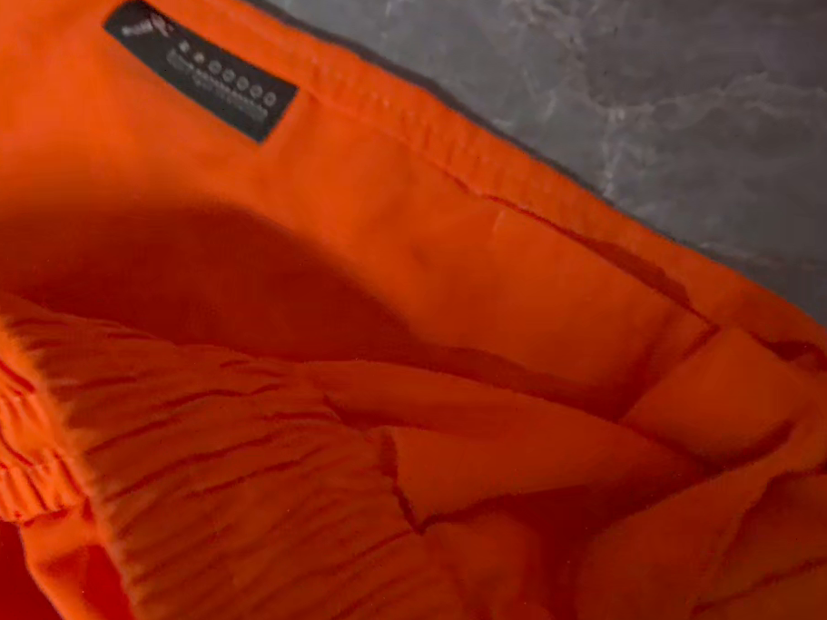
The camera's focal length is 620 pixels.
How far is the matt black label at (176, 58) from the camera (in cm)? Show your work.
True size ≈ 4.2 cm
Edge pixels: (107, 19), (282, 117)
Size in pixels = √((282 − 107)² + (117 − 19)²) = 201 px
Depth = focal length × true size ÷ size in pixels = 620 × 4.2 ÷ 201 = 13.0 cm
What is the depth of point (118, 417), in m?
0.097
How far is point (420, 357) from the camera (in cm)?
13.0
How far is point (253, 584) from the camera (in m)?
0.093
